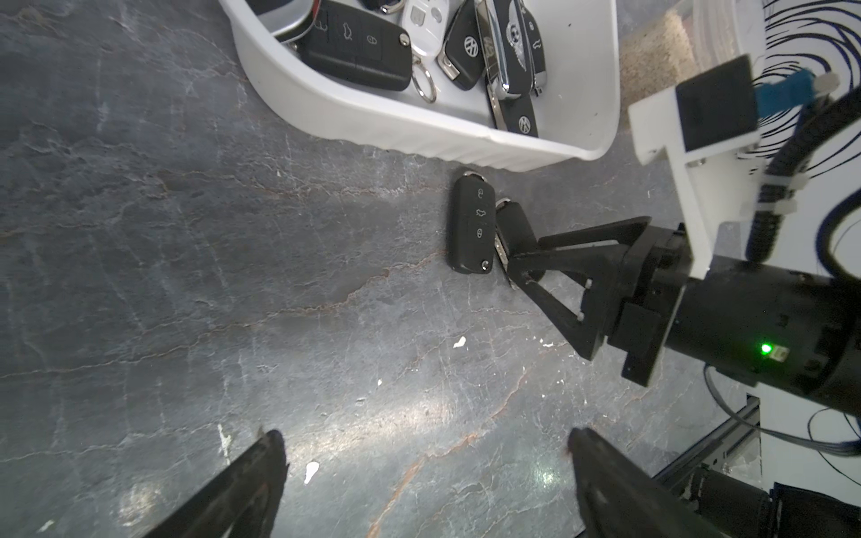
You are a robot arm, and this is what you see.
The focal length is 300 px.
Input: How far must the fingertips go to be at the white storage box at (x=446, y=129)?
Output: About 0.120 m.
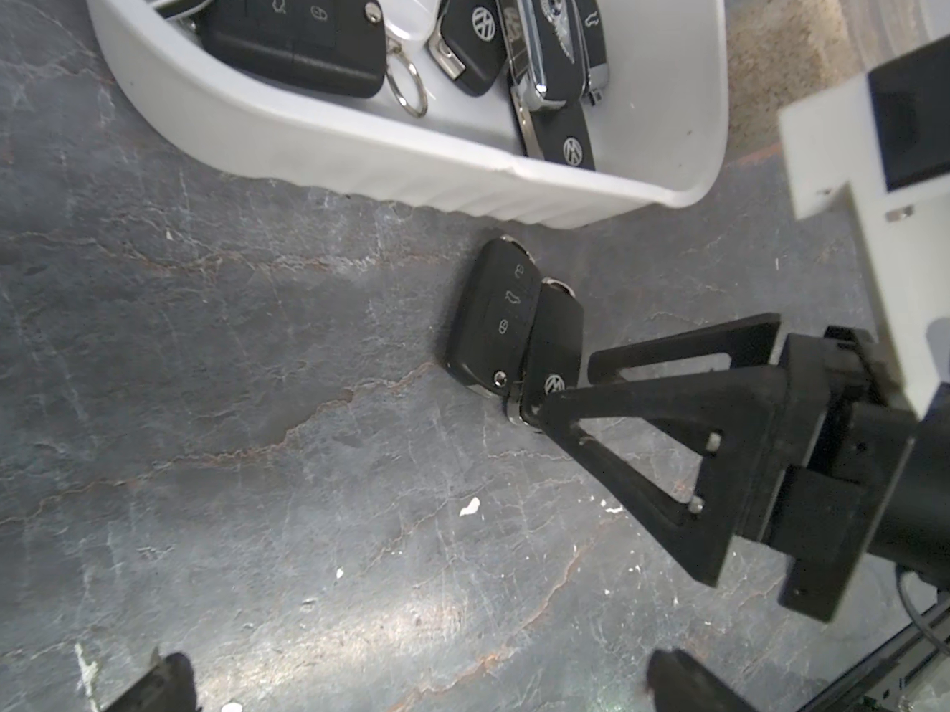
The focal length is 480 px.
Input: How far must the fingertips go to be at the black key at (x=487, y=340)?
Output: About 0.134 m.
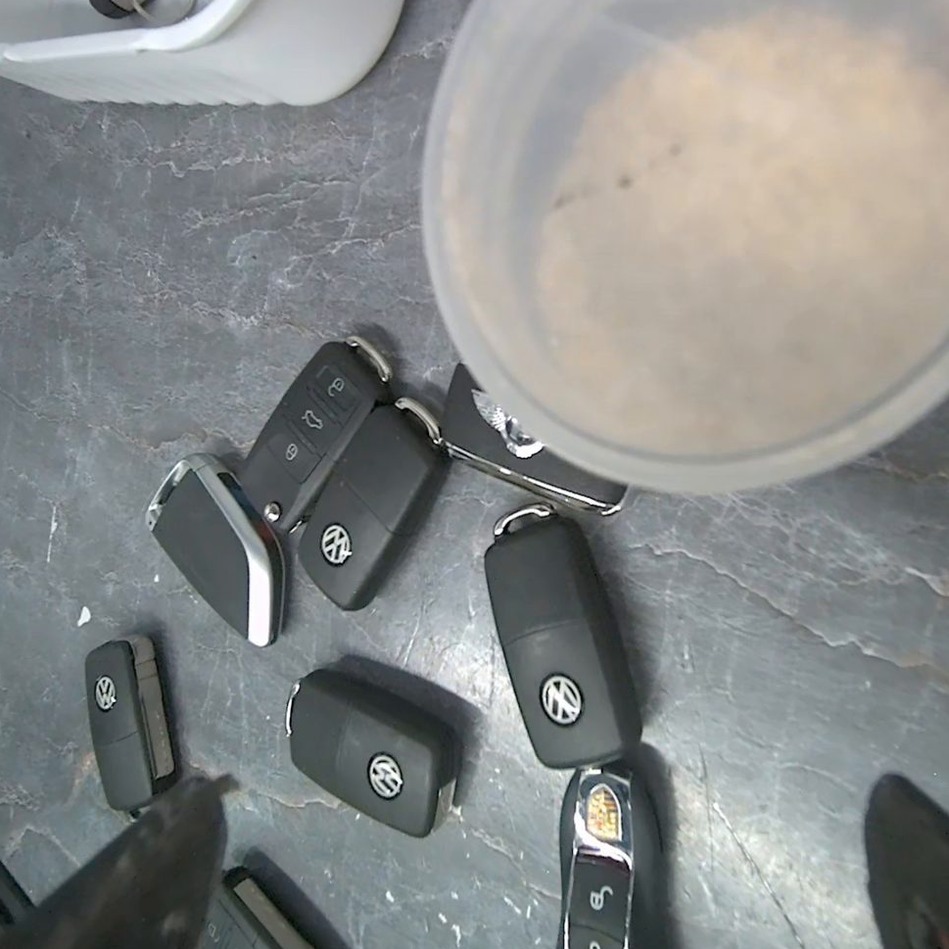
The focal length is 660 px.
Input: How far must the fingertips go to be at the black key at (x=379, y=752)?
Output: About 0.136 m.
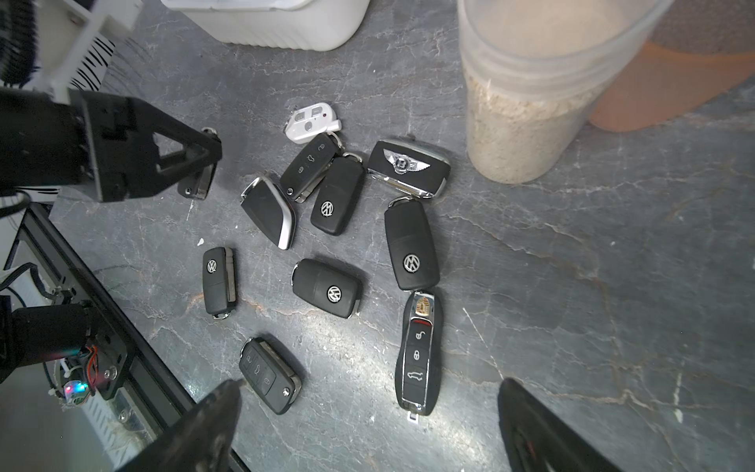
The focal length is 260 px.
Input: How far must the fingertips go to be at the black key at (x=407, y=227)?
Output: About 0.124 m.
